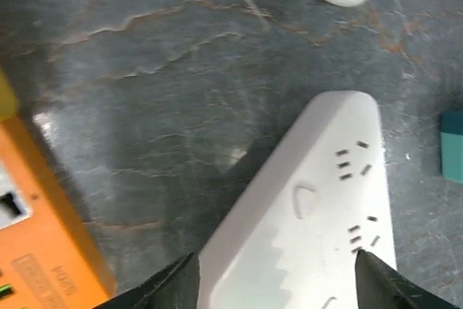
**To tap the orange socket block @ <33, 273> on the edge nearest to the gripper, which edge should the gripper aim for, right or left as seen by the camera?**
Right.

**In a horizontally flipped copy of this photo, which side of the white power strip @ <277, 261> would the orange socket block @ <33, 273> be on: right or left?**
Right.

